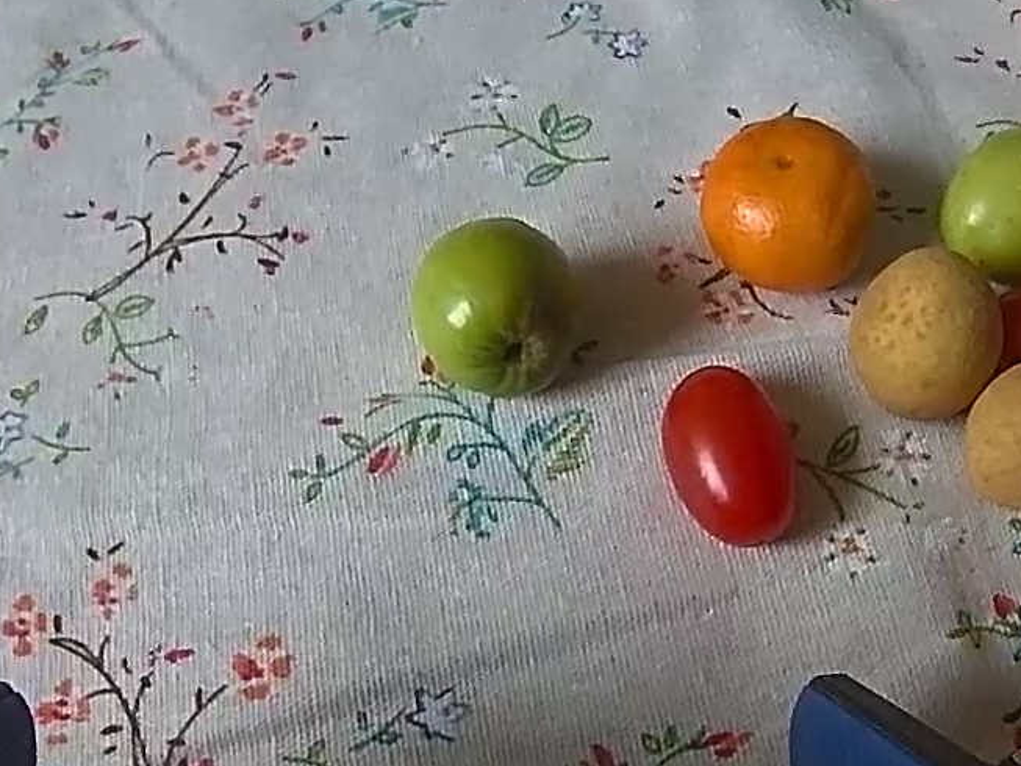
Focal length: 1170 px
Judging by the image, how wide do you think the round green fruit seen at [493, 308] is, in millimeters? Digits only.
27
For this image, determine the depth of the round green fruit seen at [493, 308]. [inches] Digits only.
7.4
